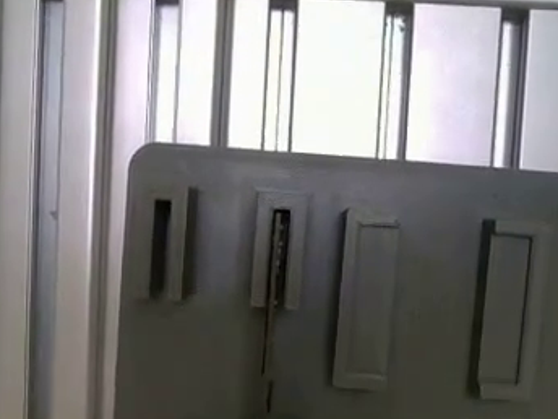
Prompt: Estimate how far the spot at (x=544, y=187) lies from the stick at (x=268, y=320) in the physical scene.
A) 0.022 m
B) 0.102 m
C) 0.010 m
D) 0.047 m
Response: B

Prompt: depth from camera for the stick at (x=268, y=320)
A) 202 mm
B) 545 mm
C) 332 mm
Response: A

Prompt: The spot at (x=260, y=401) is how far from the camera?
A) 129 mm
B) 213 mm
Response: B

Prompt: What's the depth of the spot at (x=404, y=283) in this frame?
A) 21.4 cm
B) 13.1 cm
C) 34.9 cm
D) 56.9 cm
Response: A

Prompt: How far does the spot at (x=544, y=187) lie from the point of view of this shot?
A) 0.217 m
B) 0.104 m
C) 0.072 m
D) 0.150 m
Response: A

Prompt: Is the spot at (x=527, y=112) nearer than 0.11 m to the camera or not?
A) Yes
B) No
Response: B

